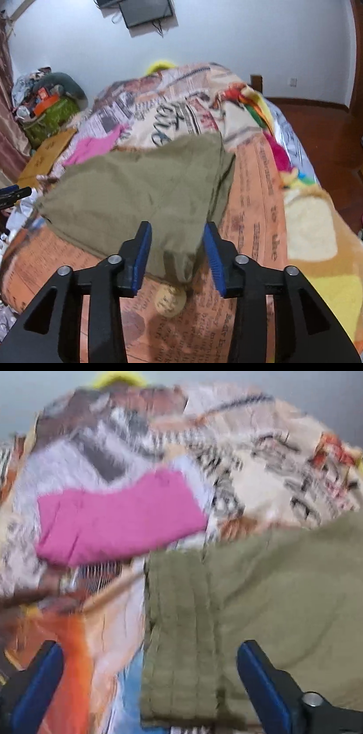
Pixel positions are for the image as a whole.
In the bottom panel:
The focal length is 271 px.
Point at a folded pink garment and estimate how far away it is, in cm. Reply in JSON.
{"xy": [117, 519], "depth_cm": 40.4}
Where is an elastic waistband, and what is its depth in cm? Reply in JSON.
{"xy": [180, 642], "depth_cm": 19.3}
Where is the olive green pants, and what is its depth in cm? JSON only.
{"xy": [293, 616], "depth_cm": 18.8}
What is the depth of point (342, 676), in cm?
14.4
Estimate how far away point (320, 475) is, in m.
0.42
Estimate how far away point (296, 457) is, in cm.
49.0
